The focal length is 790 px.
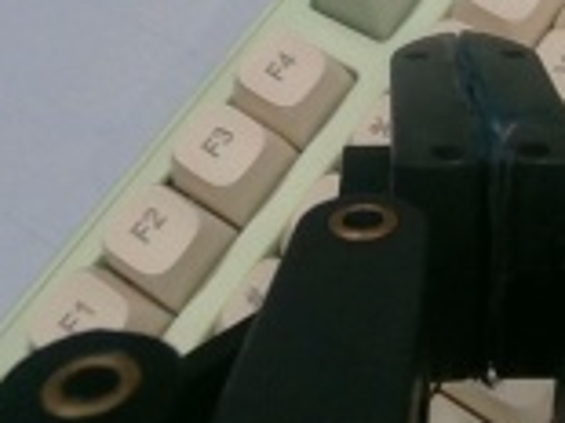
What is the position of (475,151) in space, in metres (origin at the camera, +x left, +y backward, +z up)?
(-0.022, -0.087, 0.007)

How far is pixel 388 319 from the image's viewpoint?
0.066 metres

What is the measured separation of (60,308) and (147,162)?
0.032 metres

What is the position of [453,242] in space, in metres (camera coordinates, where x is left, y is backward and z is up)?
(-0.019, -0.087, -0.003)

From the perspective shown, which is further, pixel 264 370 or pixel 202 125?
pixel 202 125

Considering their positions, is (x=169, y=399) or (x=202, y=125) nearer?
(x=169, y=399)

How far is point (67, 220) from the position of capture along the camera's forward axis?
20.1cm

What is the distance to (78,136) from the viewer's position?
0.693 feet

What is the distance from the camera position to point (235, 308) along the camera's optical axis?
136mm

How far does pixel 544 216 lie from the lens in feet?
0.273

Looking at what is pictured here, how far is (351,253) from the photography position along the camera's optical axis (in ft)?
0.244

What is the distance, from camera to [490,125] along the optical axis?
0.295 feet

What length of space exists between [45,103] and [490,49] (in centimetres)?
14.4

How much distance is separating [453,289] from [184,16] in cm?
15.1

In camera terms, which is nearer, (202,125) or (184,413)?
(184,413)

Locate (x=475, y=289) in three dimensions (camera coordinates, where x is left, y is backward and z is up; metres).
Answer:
(-0.022, -0.088, -0.009)

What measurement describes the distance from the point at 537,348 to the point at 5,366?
0.332 ft

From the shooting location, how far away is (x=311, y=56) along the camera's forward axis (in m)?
0.151

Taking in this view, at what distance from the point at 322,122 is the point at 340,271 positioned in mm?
84

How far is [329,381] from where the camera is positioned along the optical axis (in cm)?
6.0

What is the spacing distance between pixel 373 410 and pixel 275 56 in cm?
10.5
